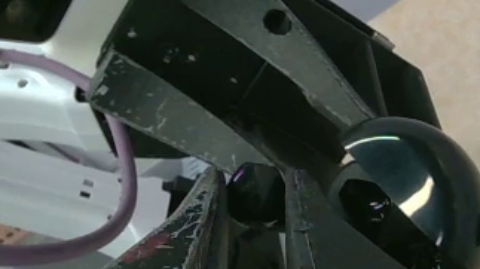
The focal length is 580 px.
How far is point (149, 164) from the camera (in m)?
0.485
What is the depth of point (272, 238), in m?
0.590
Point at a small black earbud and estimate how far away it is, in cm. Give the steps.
Position in the image: (257, 192)
Edge pixels: (256, 164), (256, 225)
Size in the image = 225 - 164 = 61 px
True size ≈ 1.5 cm
Distance from the camera = focal length * true size / size in the image = 580 * 1.5 / 61 = 14.3 cm
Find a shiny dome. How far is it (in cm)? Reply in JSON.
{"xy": [416, 192], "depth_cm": 13.0}
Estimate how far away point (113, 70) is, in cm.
18.9
